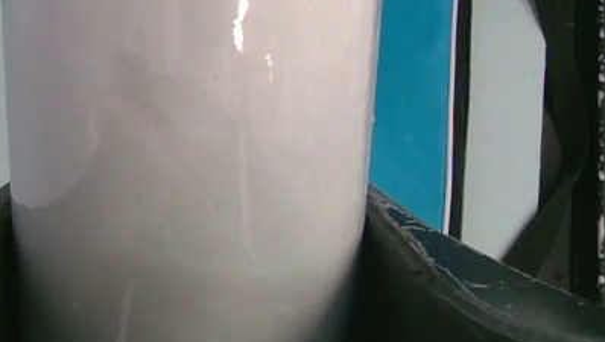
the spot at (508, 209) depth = 40.5 cm
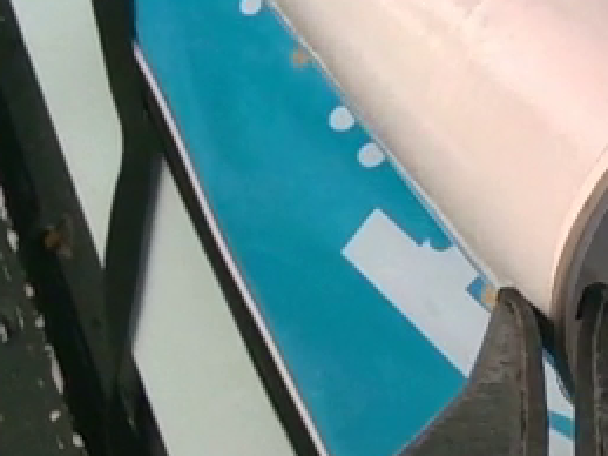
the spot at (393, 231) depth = 43.4 cm
